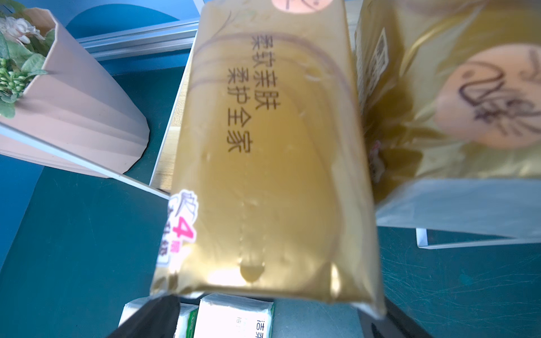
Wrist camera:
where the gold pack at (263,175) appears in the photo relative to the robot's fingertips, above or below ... above
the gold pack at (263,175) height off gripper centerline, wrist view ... up: 5.9cm
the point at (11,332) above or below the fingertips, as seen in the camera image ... below
